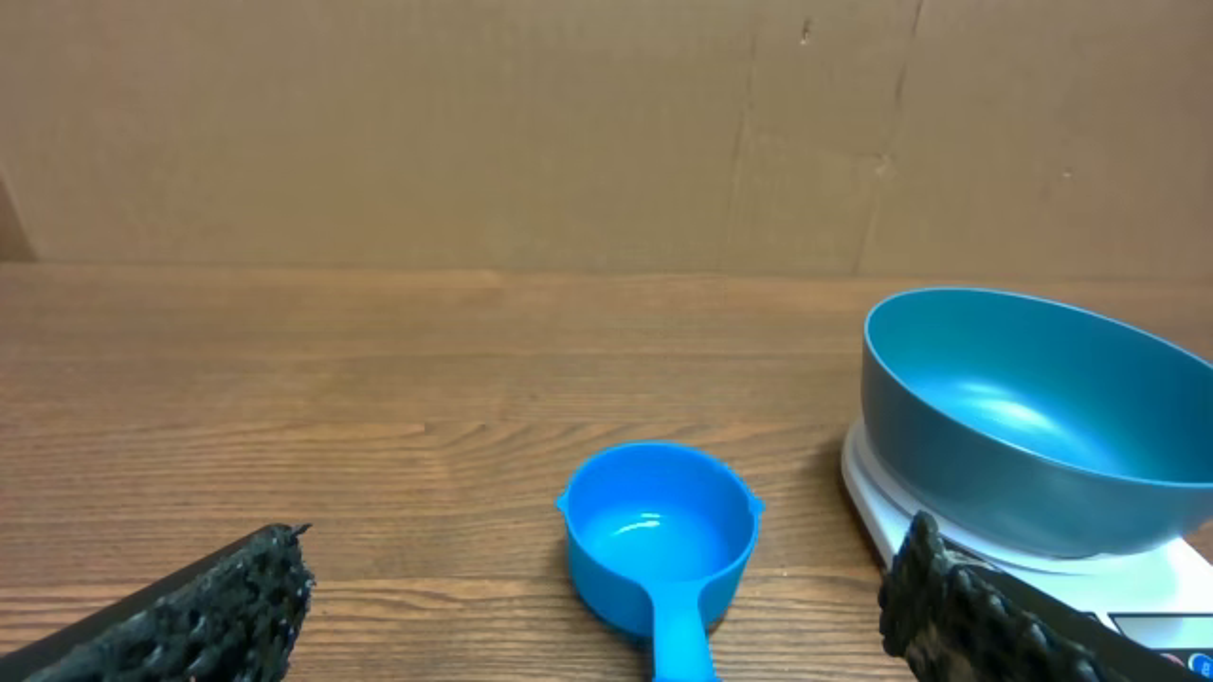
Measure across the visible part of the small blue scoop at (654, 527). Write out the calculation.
Physical size ≈ 9.2 cm
Edges: (624, 631), (678, 446)
Apparent size = √((678 − 624)² + (631 − 446)²) = 193 px
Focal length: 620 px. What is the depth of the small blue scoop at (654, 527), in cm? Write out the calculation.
Distance from the camera = focal length × physical size / apparent size = 620 × 9.2 / 193 = 29.6 cm
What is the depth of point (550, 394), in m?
0.430
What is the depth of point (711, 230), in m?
0.614
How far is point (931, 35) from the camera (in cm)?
54.2
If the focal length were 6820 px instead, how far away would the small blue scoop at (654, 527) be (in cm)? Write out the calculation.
Distance from the camera = focal length × physical size / apparent size = 6820 × 9.2 / 193 = 325.1 cm
